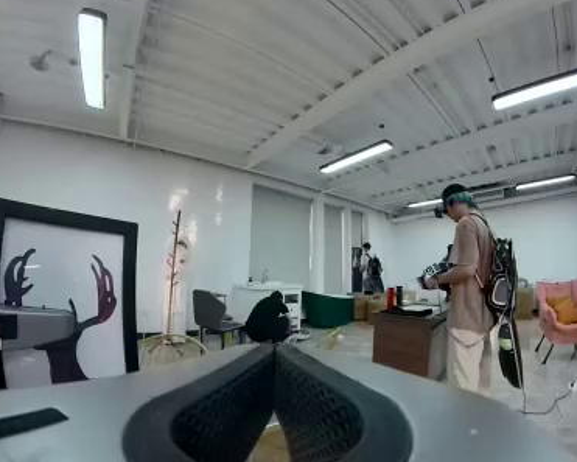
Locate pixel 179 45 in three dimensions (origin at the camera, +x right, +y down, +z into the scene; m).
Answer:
(-0.918, -1.601, 1.589)

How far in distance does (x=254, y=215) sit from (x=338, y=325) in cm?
250.7

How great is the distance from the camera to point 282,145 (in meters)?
3.014

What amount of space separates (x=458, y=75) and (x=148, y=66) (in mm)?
2996

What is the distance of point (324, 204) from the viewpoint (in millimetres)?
5088

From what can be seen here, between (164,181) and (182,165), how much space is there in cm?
39.4

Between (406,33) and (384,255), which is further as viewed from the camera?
(384,255)

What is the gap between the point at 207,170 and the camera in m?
3.599

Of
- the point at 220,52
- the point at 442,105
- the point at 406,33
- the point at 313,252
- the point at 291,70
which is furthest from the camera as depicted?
the point at 313,252

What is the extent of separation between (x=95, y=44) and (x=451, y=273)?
2806 millimetres

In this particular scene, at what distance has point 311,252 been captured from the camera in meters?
4.777

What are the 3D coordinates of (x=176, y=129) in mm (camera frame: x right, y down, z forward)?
(-1554, -1420, 2931)

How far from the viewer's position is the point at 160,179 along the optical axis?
3141mm

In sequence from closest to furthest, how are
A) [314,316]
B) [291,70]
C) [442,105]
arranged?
[291,70] → [442,105] → [314,316]

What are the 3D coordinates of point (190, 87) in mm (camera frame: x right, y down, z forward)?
(-1018, -1514, 2131)

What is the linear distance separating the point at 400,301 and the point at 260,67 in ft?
8.186

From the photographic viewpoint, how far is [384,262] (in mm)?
5373

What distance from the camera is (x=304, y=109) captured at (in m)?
2.578

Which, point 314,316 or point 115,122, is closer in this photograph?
point 115,122

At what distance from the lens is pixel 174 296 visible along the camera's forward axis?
9.406 feet

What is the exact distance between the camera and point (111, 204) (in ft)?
8.822

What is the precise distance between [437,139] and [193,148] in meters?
3.604
